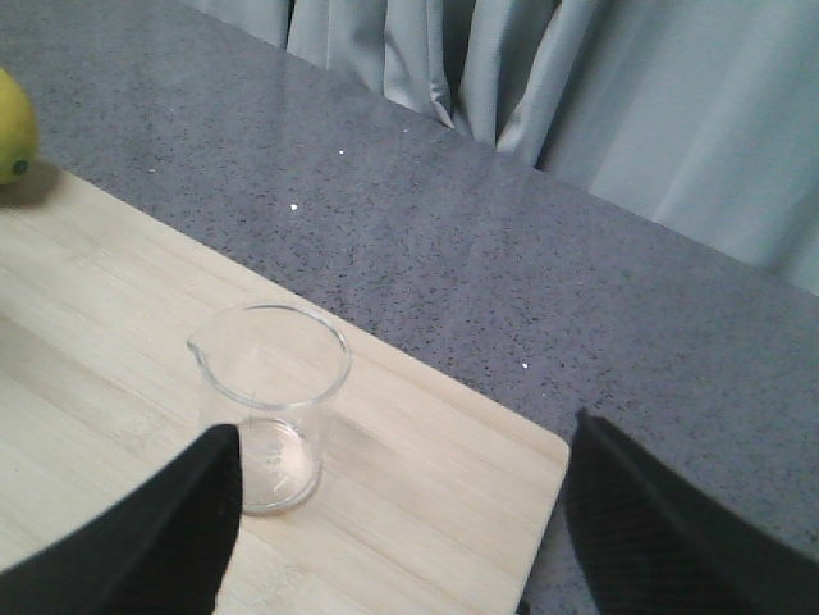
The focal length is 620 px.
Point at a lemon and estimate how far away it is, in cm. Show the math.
Pixel: (18, 122)
Endpoints: (19, 86), (19, 178)
Apparent span = 178 - 86 = 92 px
Real span ~ 4.8 cm
Distance from the camera = focal length * real span / apparent span = 620 * 4.8 / 92 = 32.3 cm
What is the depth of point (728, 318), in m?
0.451
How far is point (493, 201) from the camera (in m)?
0.505
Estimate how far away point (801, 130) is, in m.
0.474
